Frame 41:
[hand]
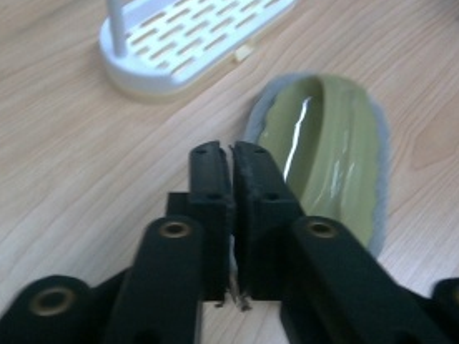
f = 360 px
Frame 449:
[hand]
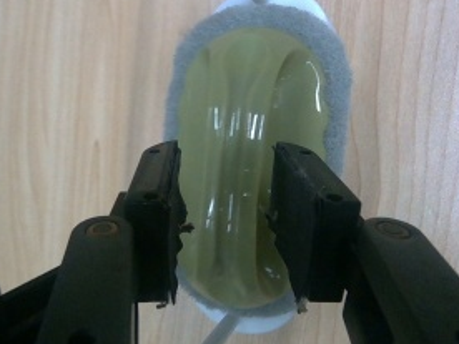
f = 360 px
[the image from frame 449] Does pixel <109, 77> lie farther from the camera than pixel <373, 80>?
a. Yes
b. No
a. Yes
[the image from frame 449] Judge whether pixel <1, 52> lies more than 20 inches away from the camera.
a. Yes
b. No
b. No
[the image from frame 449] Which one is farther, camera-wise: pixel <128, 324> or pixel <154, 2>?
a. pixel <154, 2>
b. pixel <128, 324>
a. pixel <154, 2>
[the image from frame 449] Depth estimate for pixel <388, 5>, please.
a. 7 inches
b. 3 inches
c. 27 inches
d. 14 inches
a. 7 inches
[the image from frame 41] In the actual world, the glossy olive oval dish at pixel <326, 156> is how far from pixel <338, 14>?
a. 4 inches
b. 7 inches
b. 7 inches
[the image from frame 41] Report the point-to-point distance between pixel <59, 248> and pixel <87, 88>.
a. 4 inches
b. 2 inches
a. 4 inches
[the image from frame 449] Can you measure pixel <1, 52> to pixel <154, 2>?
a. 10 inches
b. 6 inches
b. 6 inches
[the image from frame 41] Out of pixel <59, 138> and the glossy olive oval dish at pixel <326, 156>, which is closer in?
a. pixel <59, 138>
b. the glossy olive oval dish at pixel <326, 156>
b. the glossy olive oval dish at pixel <326, 156>
